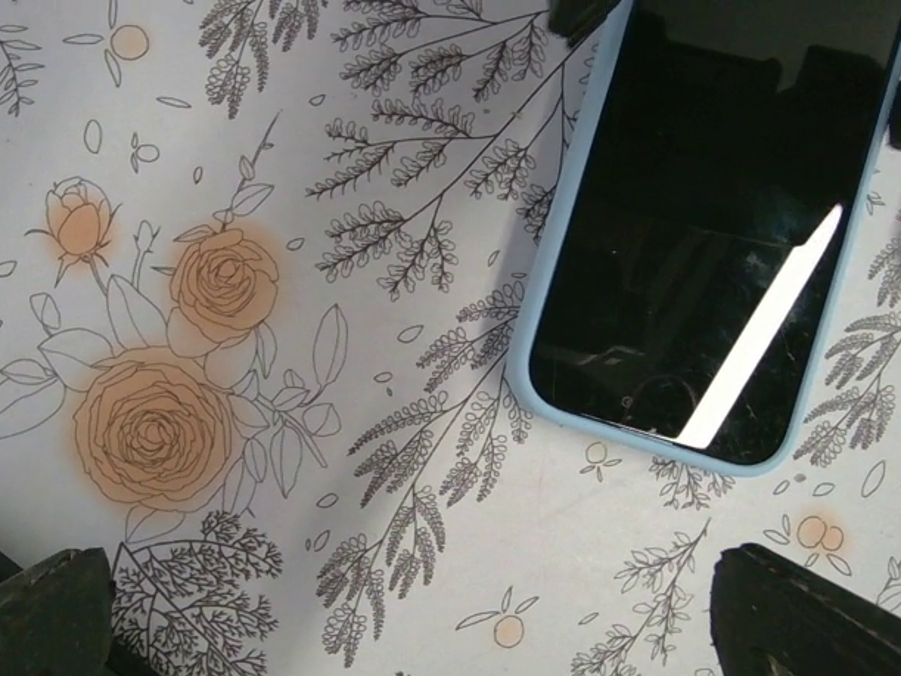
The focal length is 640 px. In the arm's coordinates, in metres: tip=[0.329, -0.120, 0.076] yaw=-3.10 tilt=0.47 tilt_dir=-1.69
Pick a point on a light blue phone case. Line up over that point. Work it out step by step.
Light blue phone case: at (631, 439)
Going straight down, the gripper lands at: (389, 494)
Gap right in the image ≈ 0.061 m
Gap up in the image ≈ 0.013 m
Image right, in the arm's axes = (cos(yaw), sin(yaw)) = (cos(-3.10), sin(-3.10)) = (-0.999, -0.042)
Image up, in the arm's axes = (-sin(yaw), cos(yaw)) = (0.042, -0.999)
Move = gap right * image right + gap up * image up = 0.061 * (-0.999, -0.042) + 0.013 * (0.042, -0.999) = (-0.060, -0.016) m
Target = tip + move = (0.329, -0.120) + (-0.060, -0.016) = (0.269, -0.136) m
Length of the move = sqrt((-0.060)^2 + (-0.016)^2) = 0.062 m
Lined up before the move (within 0.02 m)? 0.062 >= 0.02, so no
